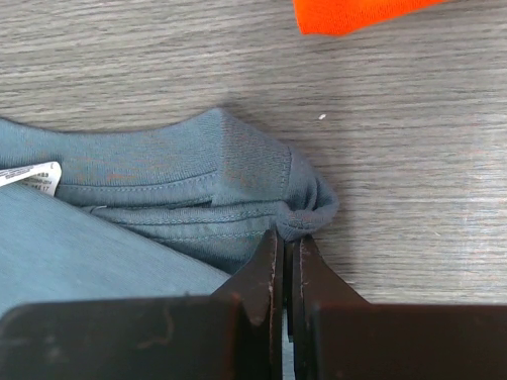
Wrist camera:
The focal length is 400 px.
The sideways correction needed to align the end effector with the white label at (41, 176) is ten centimetres left.
